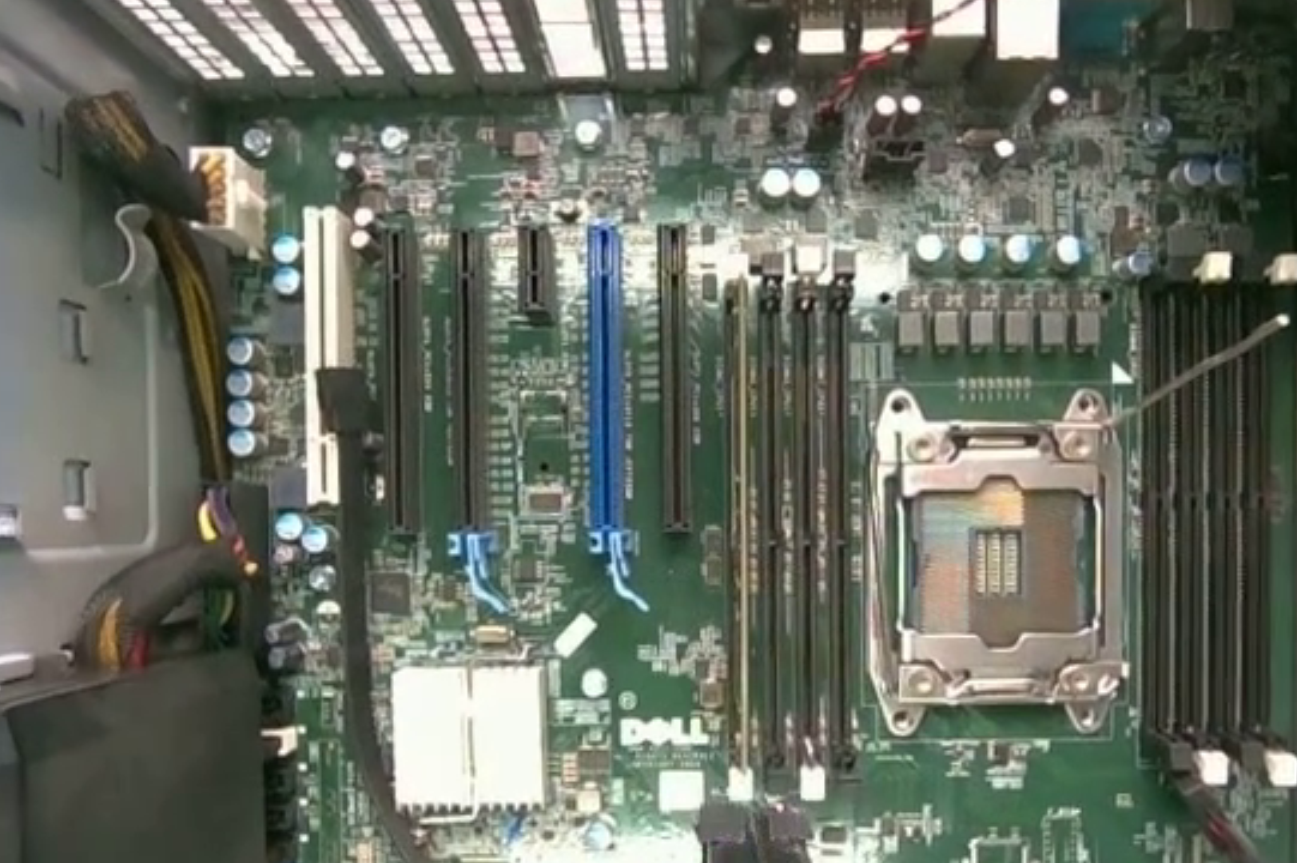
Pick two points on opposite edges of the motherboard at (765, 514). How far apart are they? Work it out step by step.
True size: about 30.2 cm
Edges: (273, 521), (1287, 508)
Size in the image = sqrt((1287 - 273)^2 + (521 - 508)^2) = 1014 px
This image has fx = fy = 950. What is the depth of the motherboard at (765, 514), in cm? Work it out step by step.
Distance = focal length * true size / size in the image = 950 * 30.2 / 1014 = 28.3 cm
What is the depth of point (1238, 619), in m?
0.279
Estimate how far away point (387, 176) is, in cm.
28.3
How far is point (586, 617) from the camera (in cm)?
28.4
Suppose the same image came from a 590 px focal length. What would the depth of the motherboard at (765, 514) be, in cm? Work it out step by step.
Distance = focal length * true size / size in the image = 590 * 30.2 / 1014 = 17.6 cm
